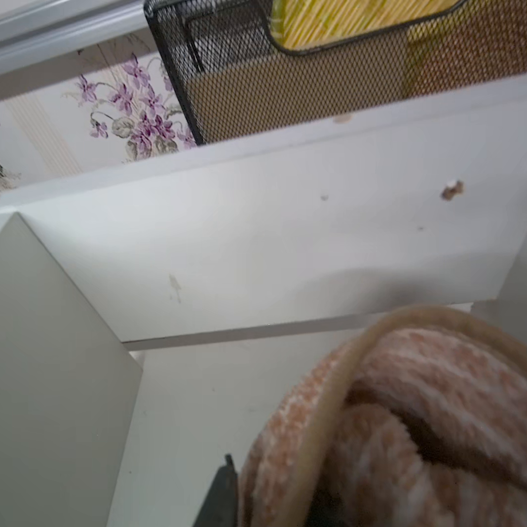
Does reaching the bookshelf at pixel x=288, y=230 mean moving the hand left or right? right
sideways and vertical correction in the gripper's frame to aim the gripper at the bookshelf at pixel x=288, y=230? 13 millimeters right, then 52 millimeters up
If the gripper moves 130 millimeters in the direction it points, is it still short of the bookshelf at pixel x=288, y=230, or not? no
